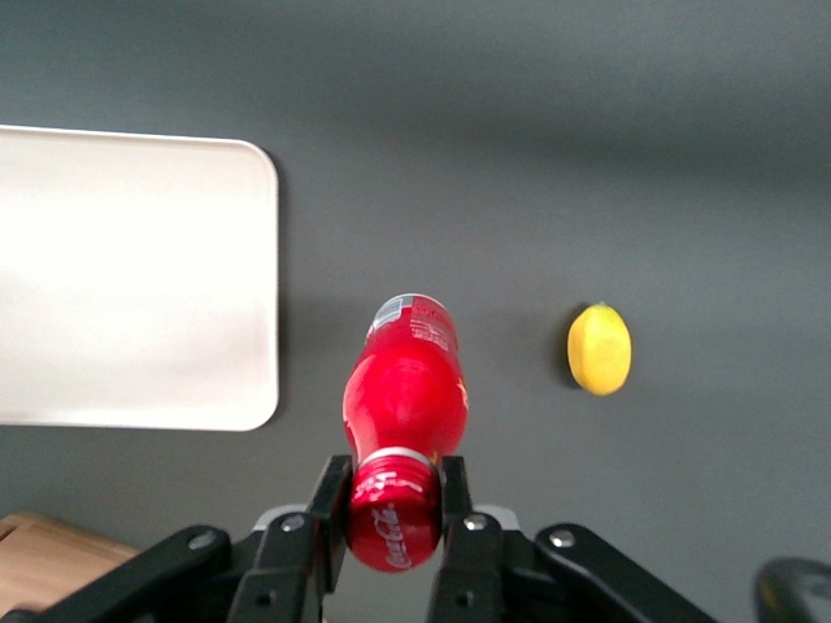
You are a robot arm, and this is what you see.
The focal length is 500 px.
If you walked around to the far side and faced the camera, would the bottle at x=404, y=391 be on your left or right relative to the yellow lemon?
Answer:
right
Would a student be correct in claiming the camera is closer to the bottle at x=404, y=391 than to the yellow lemon?
Answer:
yes
Suppose a depth sensor read the bottle at x=404, y=391 as exactly as far away as the yellow lemon, and the reading for the yellow lemon was accurate. Was the reading for the bottle at x=404, y=391 too low or too high?
Answer:
too high
If the yellow lemon were pushed toward the left edge of the photo, would it get horizontally farther from the bottle at x=404, y=391?
Answer:
no
